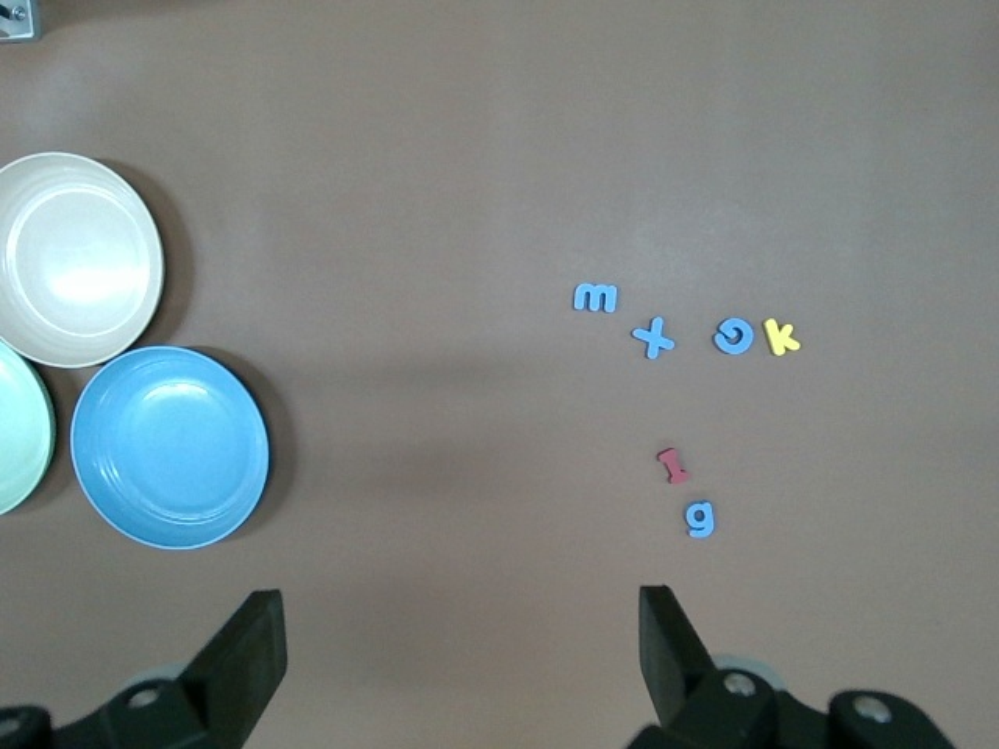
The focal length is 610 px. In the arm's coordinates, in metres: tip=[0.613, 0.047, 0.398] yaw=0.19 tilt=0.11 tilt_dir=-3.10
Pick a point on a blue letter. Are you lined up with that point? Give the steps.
Blue letter: at (598, 297)
Going straight down, the gripper lands at: (534, 398)
Offset right in the picture: about 0.058 m
Offset up in the picture: about 0.092 m
Picture right, in the arm's axes = (cos(yaw), sin(yaw)) = (cos(0.19), sin(0.19)) = (0.982, 0.189)
Picture up, in the arm's axes = (-sin(yaw), cos(yaw)) = (-0.189, 0.982)
Move = offset right * picture right + offset up * picture up = 0.058 * (0.982, 0.189) + 0.092 * (-0.189, 0.982) = (0.040, 0.101) m
Target = tip + move = (0.613, 0.047) + (0.040, 0.101) = (0.653, 0.148) m
Distance to move = sqrt(0.040^2 + 0.101^2) = 0.109 m
Lined up (within 0.02 m)? 0.109 >= 0.02, so no
